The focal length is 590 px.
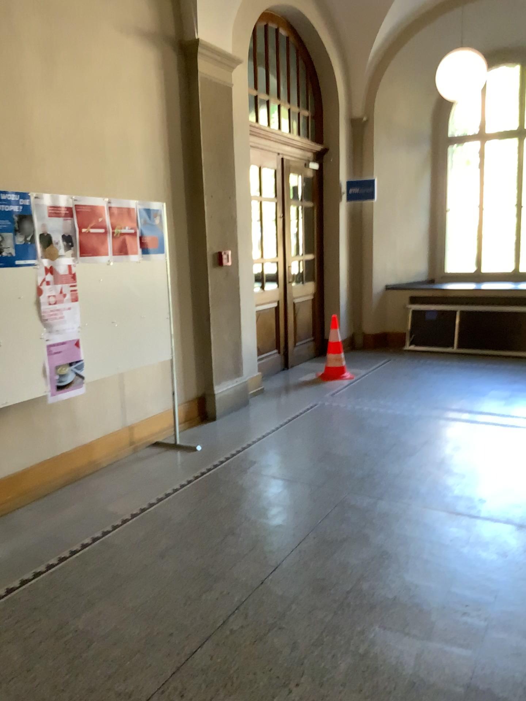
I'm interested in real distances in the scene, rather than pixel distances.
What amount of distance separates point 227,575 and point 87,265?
212cm

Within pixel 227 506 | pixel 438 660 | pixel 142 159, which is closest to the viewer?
pixel 438 660

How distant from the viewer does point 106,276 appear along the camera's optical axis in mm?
3986

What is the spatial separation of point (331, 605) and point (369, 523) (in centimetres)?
83

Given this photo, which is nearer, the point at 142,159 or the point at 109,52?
the point at 109,52

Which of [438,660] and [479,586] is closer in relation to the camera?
[438,660]

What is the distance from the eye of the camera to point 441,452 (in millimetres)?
4477

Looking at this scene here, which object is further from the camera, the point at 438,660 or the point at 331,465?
the point at 331,465

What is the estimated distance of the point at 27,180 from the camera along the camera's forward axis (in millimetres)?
3688

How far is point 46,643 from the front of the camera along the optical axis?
7.92 feet

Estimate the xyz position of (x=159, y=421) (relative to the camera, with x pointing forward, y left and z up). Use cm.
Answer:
(497, 87, -67)

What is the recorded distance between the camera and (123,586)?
2.81 metres

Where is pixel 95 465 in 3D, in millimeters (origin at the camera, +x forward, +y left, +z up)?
(4328, 1225, -906)

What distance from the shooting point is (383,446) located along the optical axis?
4.62m

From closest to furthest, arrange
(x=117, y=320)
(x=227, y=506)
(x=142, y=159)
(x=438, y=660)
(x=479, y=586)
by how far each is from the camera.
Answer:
(x=438, y=660), (x=479, y=586), (x=227, y=506), (x=117, y=320), (x=142, y=159)

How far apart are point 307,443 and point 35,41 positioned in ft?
11.2

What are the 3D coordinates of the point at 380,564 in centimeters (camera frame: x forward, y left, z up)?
(294, -60, -111)

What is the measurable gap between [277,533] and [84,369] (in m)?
1.63

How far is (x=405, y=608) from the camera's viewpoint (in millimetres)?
2582

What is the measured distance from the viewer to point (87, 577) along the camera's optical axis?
2.89m

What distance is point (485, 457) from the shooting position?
4336mm

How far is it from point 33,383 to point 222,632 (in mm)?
1870

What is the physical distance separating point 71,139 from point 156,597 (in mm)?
2957
